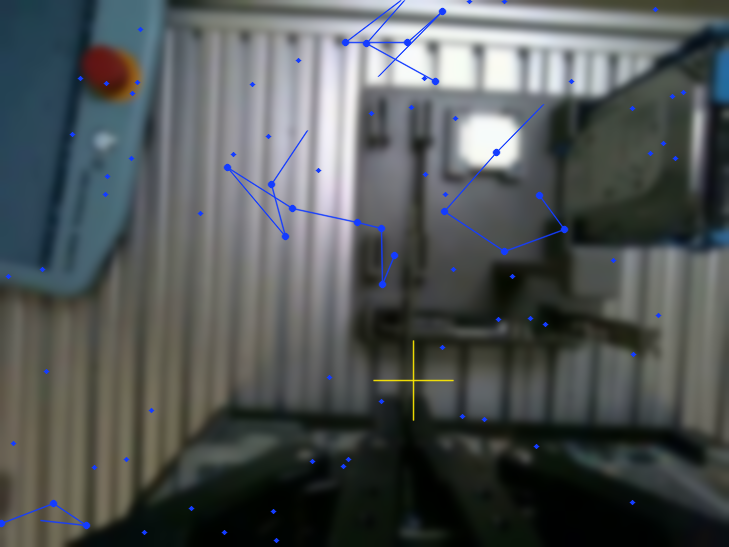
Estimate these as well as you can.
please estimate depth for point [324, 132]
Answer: Somewhere near 38.1 centimetres.
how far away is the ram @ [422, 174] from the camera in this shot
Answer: About 37.0 centimetres.
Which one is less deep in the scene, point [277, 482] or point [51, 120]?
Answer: The nearer one is point [277, 482].
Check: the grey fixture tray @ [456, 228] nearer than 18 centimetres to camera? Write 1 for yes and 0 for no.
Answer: 0
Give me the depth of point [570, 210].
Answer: Its depth is about 36.1 centimetres.
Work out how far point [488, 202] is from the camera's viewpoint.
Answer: Maybe 38.0 centimetres.
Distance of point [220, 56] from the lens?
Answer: Approximately 37.7 centimetres.
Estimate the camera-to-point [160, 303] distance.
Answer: Roughly 37.9 centimetres.
